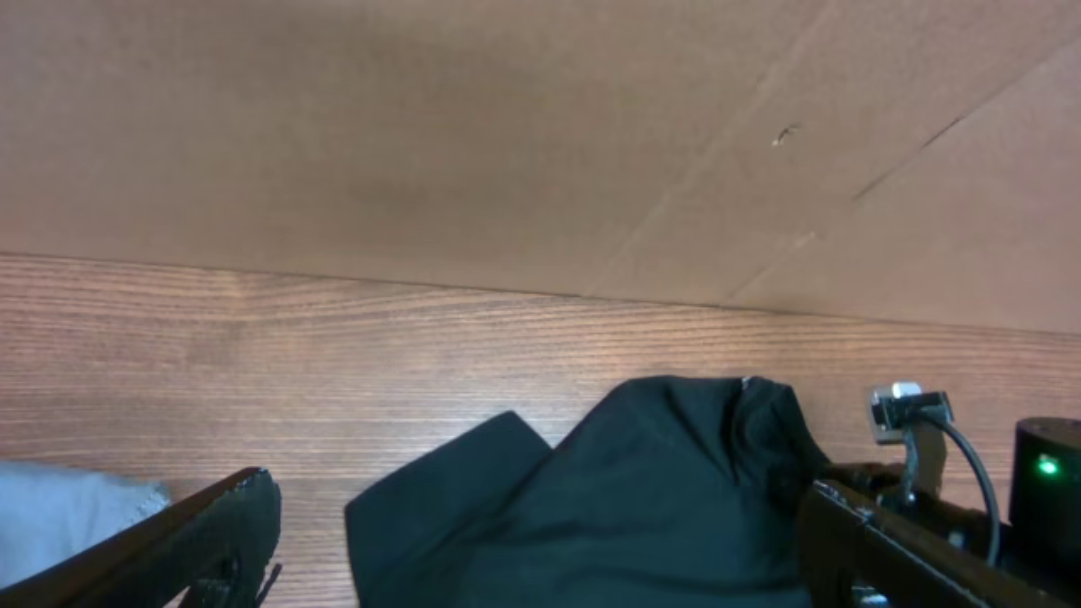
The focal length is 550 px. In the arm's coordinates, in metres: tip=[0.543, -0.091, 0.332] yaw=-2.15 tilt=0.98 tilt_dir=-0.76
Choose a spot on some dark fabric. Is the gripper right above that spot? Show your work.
Dark fabric: pixel (632, 517)
Going straight down, the gripper lands at: (412, 574)
Error right in the image ≈ 0.166 m
Error up in the image ≈ 0.045 m
Image right, in the arm's axes = (cos(yaw), sin(yaw)) = (cos(-2.15), sin(-2.15)) = (-0.547, -0.837)
Image up, in the arm's axes = (-sin(yaw), cos(yaw)) = (0.837, -0.547)
Move = error right * image right + error up * image up = 0.166 * (-0.547, -0.837) + 0.045 * (0.837, -0.547) = (-0.053, -0.164) m
Goal = tip + move = (0.543, -0.091) + (-0.053, -0.164) = (0.490, -0.255) m
Length of the move = sqrt((-0.053)^2 + (-0.164)^2) = 0.172 m
Lined up (within 0.02 m)? 0.172 >= 0.02, so no
